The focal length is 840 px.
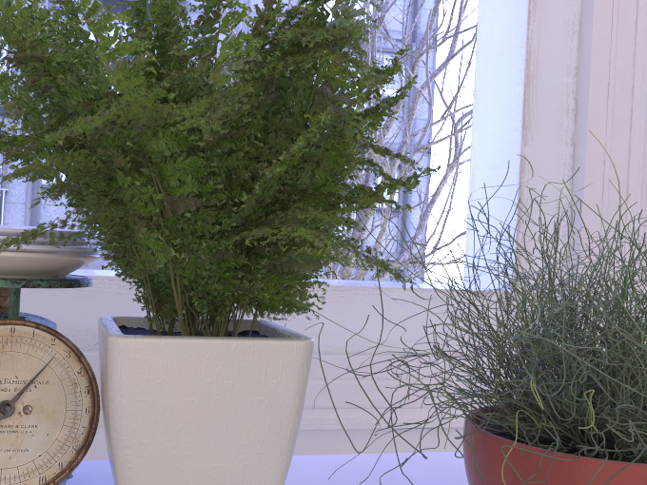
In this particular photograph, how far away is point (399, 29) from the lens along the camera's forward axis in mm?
4936

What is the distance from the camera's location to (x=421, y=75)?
4987mm

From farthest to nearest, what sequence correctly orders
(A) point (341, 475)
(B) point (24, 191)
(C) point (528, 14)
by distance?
(B) point (24, 191)
(C) point (528, 14)
(A) point (341, 475)

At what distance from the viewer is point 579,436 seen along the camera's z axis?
2.20ft

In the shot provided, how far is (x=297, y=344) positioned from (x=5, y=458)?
28cm

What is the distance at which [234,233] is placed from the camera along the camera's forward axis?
67 cm

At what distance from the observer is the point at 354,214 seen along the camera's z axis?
16.0 ft

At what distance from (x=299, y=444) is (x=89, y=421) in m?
0.59

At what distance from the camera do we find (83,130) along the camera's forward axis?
55 centimetres

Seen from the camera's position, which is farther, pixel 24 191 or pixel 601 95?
pixel 24 191

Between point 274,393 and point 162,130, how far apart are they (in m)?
0.22

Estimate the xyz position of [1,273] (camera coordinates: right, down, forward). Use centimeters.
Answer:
(-28, 3, 73)

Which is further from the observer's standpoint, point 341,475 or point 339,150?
point 341,475

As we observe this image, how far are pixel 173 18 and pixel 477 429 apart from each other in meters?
0.38

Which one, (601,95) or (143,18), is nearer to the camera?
(143,18)

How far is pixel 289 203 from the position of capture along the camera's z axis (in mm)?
690

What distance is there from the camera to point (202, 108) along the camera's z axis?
57cm

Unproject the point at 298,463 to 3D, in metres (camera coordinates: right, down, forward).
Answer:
(-0.03, 0.25, 0.96)

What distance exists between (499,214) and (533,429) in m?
0.86

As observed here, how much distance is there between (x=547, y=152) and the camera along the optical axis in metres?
1.46

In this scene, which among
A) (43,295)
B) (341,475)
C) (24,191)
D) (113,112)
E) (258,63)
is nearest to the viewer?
(113,112)

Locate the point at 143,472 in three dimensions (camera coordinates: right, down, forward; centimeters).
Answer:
(-14, 18, 64)

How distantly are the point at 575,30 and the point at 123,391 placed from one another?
44.5 inches
